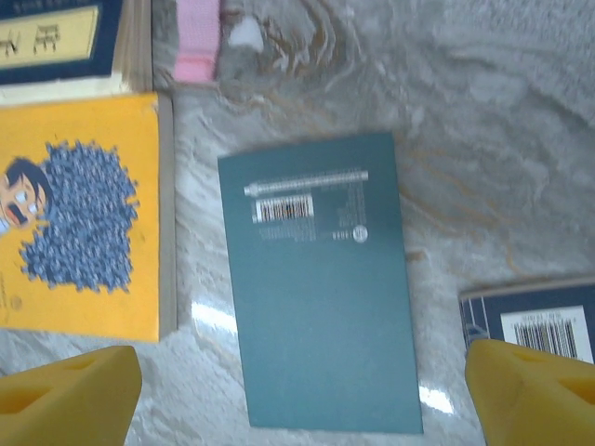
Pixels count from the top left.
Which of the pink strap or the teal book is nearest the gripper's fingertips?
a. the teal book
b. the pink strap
a
